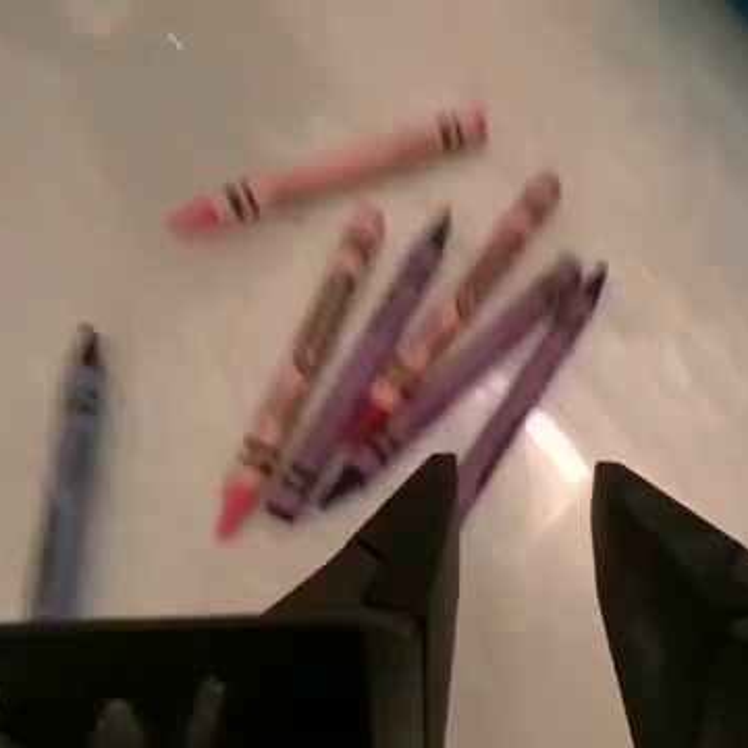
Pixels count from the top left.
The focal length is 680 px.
To bring the tool in line with the grey-blue crayon at (x=67, y=468), nudge it left.
Depth-wise, along the approach, the grey-blue crayon at (x=67, y=468) lies in front of the fingers by 2.4 inches.
